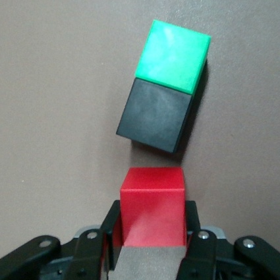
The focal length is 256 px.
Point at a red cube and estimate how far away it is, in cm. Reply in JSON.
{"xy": [153, 205], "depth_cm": 13.7}
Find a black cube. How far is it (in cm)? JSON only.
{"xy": [155, 114], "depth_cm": 15.3}
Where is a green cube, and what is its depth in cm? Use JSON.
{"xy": [174, 57], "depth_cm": 15.3}
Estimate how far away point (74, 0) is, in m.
0.196
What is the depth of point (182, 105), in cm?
15.2
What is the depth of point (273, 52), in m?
0.178
